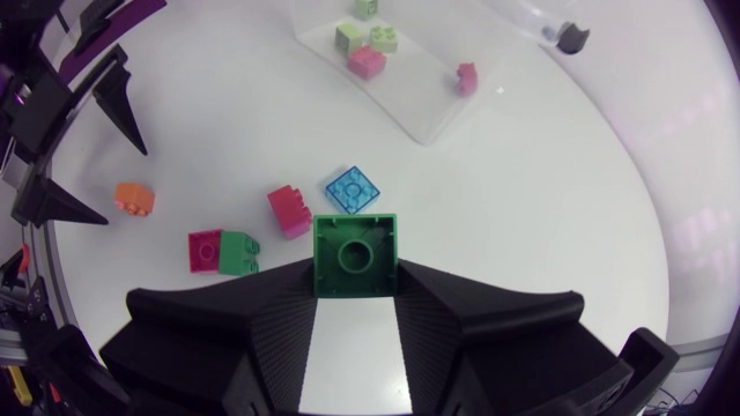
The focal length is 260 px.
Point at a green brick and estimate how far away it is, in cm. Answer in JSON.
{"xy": [355, 252], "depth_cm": 10.1}
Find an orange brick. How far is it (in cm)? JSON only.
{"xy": [134, 197], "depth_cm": 17.0}
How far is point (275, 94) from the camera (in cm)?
25.7
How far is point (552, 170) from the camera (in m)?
0.268
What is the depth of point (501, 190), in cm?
24.6
